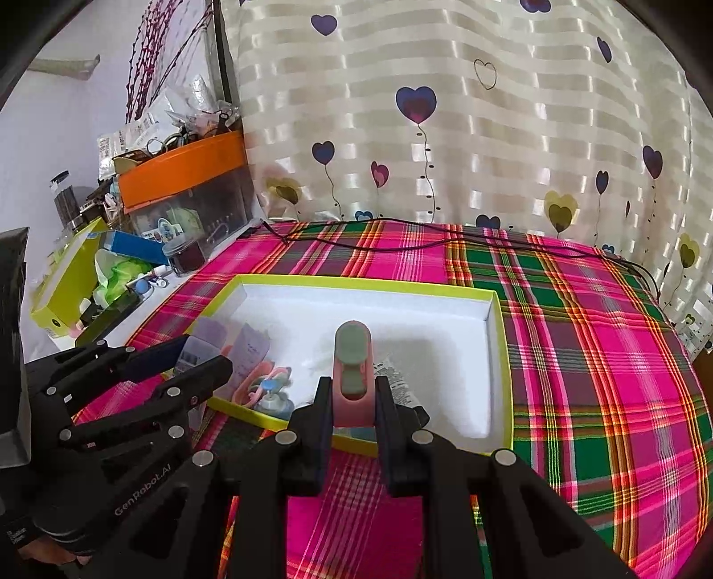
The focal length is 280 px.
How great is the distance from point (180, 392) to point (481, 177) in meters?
0.470

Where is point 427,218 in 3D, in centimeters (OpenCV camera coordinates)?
(13.1, -17.0, 45.9)

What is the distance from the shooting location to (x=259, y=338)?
236 mm

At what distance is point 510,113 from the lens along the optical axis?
0.953ft

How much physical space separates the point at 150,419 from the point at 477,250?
0.398m

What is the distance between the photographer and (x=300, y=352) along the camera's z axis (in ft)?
0.803

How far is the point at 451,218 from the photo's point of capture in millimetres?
436

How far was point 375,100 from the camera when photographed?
1.148 feet

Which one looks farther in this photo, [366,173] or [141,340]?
[366,173]

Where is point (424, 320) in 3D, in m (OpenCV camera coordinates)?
(0.068, 0.008, 0.257)

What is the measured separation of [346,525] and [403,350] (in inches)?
5.87

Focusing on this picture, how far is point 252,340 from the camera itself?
8.81 inches

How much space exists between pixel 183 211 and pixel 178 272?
0.117 m

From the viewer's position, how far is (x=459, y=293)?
0.239m

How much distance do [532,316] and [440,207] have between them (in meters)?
0.271

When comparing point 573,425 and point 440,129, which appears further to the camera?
point 440,129

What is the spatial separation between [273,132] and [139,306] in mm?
376

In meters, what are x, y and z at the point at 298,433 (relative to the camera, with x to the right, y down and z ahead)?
(-0.018, 0.039, 0.081)

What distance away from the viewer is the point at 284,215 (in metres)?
0.518

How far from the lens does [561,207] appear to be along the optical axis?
1.157 feet

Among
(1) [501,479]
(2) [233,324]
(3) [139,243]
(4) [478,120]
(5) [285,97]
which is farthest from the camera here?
(3) [139,243]

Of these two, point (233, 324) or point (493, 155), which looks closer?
point (233, 324)

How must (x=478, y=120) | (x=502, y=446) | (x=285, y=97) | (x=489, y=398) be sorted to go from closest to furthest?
(x=502, y=446) → (x=489, y=398) → (x=478, y=120) → (x=285, y=97)
